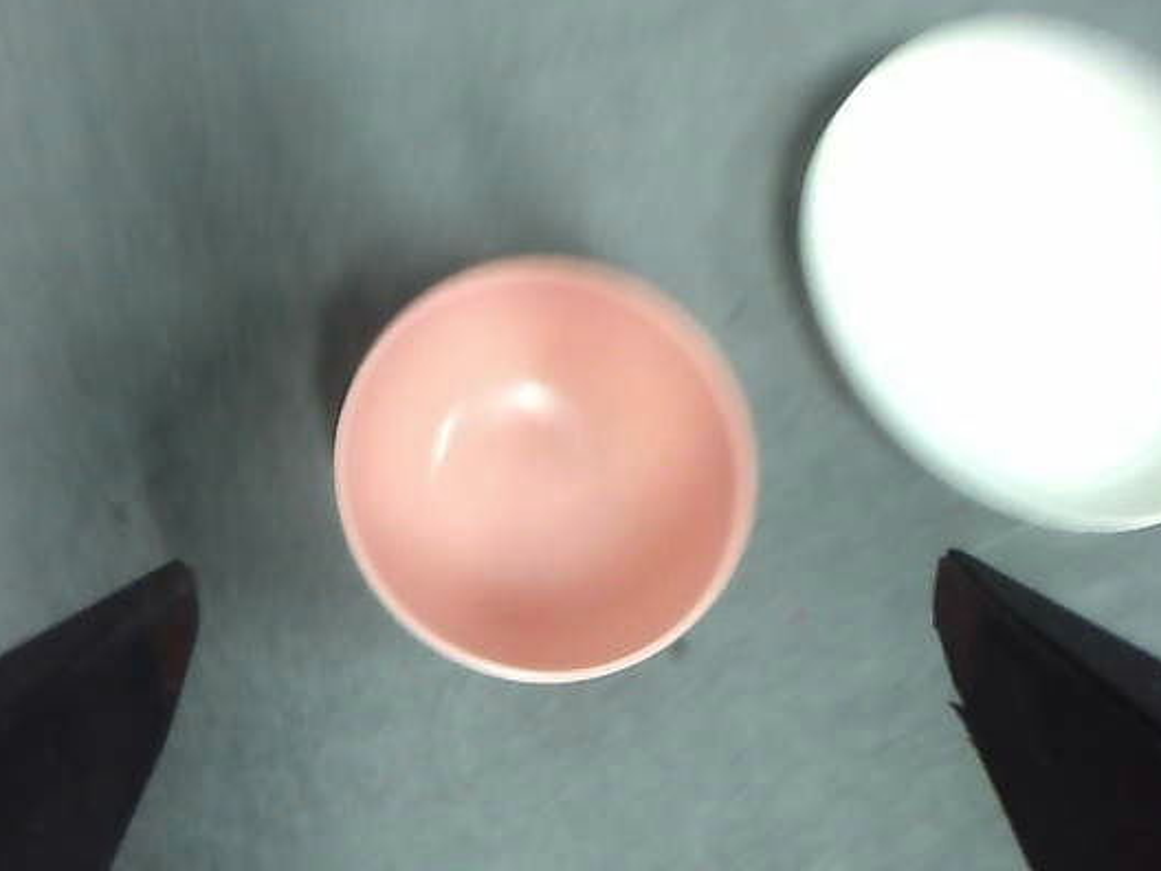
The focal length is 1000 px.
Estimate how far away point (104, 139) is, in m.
0.35
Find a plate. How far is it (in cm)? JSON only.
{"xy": [1038, 267], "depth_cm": 40.1}
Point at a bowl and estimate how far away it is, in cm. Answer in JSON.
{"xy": [546, 467], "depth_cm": 34.3}
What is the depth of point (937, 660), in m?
0.35
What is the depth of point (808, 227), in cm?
37.0
